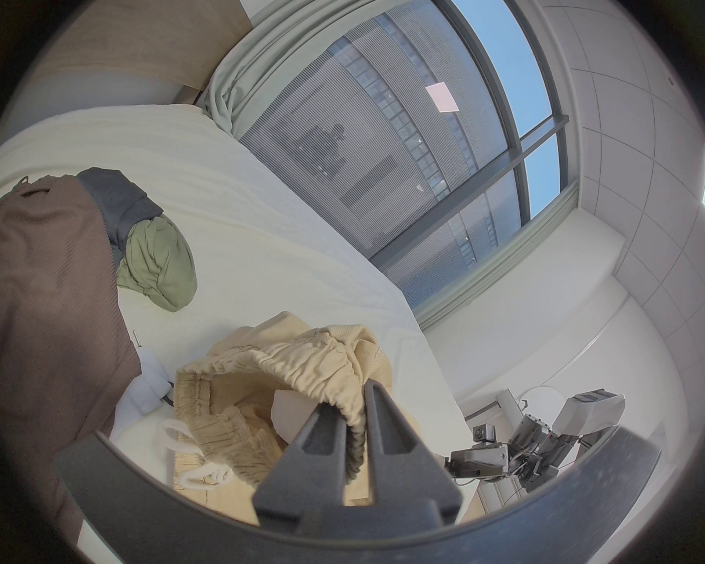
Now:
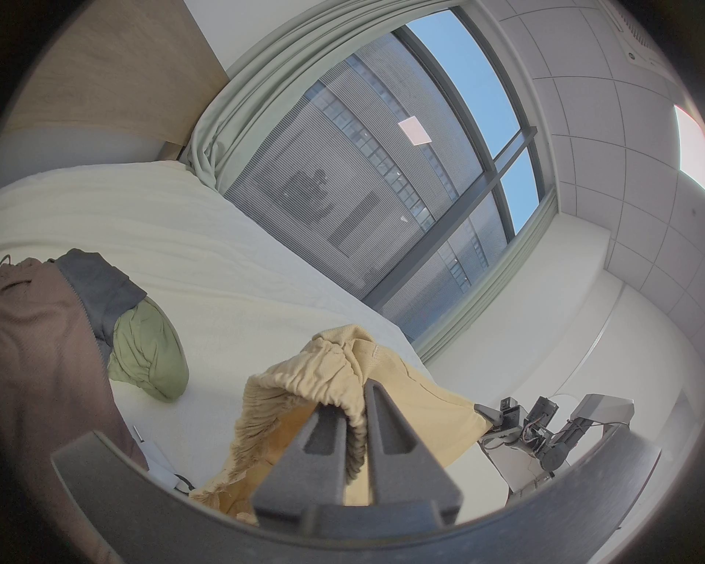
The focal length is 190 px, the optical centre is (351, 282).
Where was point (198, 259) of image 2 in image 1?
[213, 192]
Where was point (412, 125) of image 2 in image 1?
[440, 91]
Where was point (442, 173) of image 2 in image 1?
[464, 144]
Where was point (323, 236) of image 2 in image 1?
[335, 194]
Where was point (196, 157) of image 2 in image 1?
[213, 101]
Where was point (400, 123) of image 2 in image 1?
[427, 88]
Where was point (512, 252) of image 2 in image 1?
[524, 236]
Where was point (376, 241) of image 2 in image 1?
[388, 203]
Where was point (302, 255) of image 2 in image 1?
[313, 209]
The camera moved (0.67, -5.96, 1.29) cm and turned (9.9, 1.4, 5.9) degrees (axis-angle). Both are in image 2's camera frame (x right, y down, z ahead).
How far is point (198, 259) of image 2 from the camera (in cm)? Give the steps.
Same point in image 1: (213, 192)
Lens distortion: too large to triangulate
Depth ≈ 37.9 cm
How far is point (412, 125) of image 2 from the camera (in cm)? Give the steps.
Same point in image 1: (440, 91)
Lens distortion: too large to triangulate
Depth ≈ 101.4 cm
